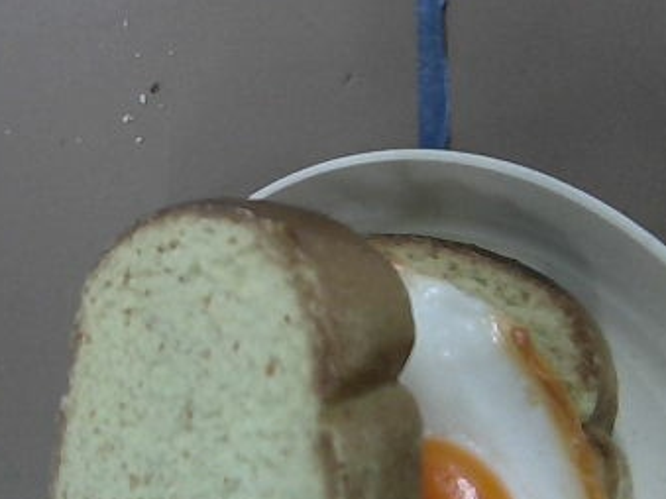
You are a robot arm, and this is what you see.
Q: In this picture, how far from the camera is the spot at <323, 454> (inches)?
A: Its depth is about 5.5 in.
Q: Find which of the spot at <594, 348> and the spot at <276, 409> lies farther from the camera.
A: It's the spot at <594, 348>.
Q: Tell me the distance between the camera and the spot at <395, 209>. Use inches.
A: The spot at <395, 209> sits about 9.6 in away.
